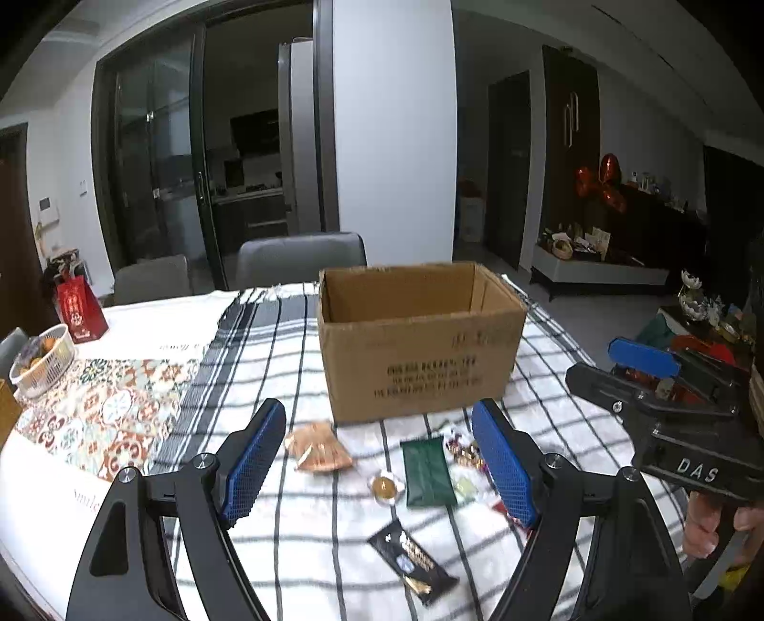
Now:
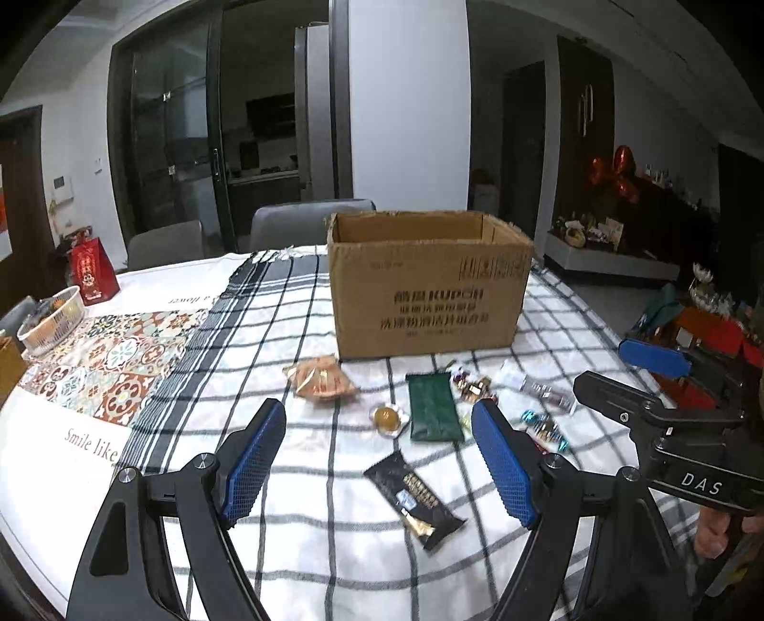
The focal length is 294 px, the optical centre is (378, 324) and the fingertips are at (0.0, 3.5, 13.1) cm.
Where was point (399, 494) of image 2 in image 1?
[399, 558]
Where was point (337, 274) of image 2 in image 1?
[330, 353]
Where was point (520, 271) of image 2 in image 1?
[513, 337]
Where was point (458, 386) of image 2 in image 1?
[451, 450]
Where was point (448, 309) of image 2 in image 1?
[440, 377]
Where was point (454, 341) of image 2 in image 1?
[446, 402]
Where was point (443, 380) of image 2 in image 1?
[436, 445]
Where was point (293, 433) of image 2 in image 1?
[297, 501]
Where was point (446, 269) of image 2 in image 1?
[439, 342]
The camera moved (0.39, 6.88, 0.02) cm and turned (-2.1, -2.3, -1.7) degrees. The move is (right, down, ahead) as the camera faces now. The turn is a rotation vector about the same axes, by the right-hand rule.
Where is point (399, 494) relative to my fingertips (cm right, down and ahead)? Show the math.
In image 1: (399, 558)
Lens distortion: too large to triangulate
Depth by eye ≈ 21.4 cm
Right of the camera ≈ 1.8 cm
Down from the camera ≈ 14.0 cm
From the fingertips = (right, down, depth) - fingertips = (1.8, 14.0, 21.4) - (0.0, 3.5, 13.1) = (1.8, 10.5, 8.3) cm
If I closed now, would that point be between the fingertips? no
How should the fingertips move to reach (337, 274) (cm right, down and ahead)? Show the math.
In image 1: (330, 353)
Lens distortion: small
Without the rotation = (330, 353) rotated by (2.1, 2.3, 1.7) degrees = (341, 341)
Parallax in y = 341 - 274 = 67 px
Pixels from centre = 341 - 324 = 17 px
Depth = (focal length × move down - pixels from centre × move ahead) / parallax = (294 × 6.88 - 17 × 0.02) / 67 = (2022.72 - 0.34) / 67 = 2022.38 / 67 = 30.2 cm
Right of the camera = (x - centre x) × depth / focal length = (337 - 378) × 30.2 / 294 = -4.2 cm
Down from the camera = (y - centre y) × depth / focal length = (274 - 324) × 30.2 / 294 = -5.1 cm
From the fingertips = (right, down, depth) - fingertips = (-4.2, -5.1, 30.2) - (0.0, 3.5, 13.1) = (-4.2, -8.6, 17.1) cm
If I closed now, would that point be between the fingertips? no
